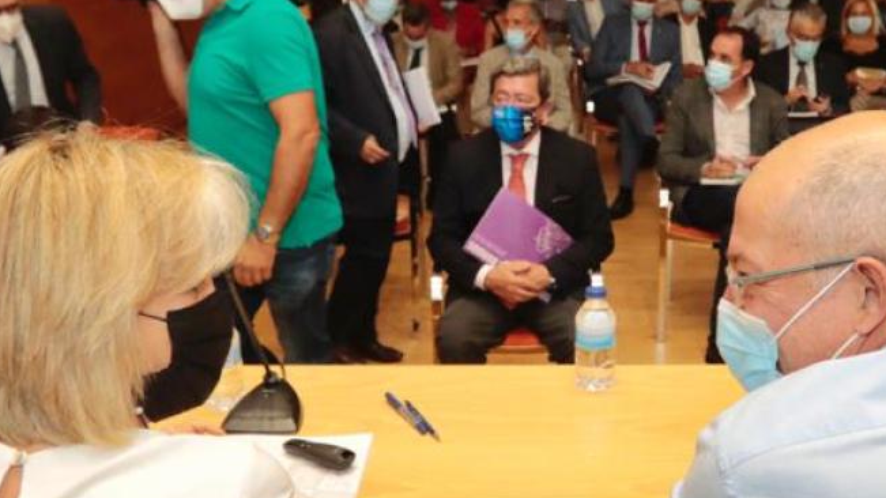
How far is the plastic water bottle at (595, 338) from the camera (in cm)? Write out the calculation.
Edges: (595, 271), (595, 391)
Actual size parallel to the image plane ≈ 22.0 cm
Size in pixels = 391 - 271 = 120 px
Focal length ≈ 1160 px
Distance from the camera = focal length × actual size / size in pixels = 1160 × 22.0 / 120 = 212.7 cm
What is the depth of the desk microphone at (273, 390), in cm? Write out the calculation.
Edges: (229, 276), (226, 434)
Actual size parallel to the image plane ≈ 26.9 cm
Size in pixels = √((229 - 226)² + (434 - 276)²) = 158 px
Distance from the camera = focal length × actual size / size in pixels = 1160 × 26.9 / 158 = 197.5 cm
